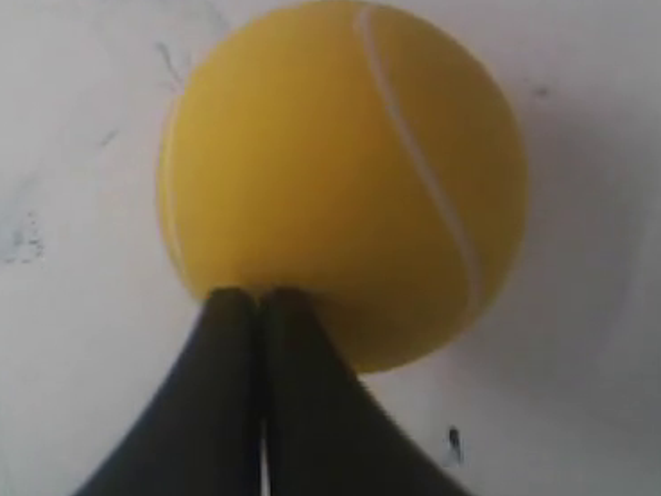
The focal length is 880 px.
Next: the yellow tennis ball at <341, 176> or the point at <221, 471>, which is closer to the camera? Answer: point at <221, 471>
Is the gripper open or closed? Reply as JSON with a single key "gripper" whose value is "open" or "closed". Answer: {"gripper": "closed"}
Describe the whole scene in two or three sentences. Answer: A yellow tennis ball with pale curved seams rests on a whitish surface that has a few dark marks and smudges. Two dark gripper fingers reach up from the bottom edge, with their tips in front of the lower part of the ball. The picture is somewhat blurry.
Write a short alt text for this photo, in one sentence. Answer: A blurry close-up of a tennis ball on a marked white surface, with dark gripper fingers in front of it.
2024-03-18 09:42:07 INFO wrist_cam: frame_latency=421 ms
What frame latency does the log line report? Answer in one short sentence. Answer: The log line reports a frame latency of 421 ms.
how far away is the point at <516, 289> from the camera in this shot
Measure in cm. Roughly is fine. Answer: 16
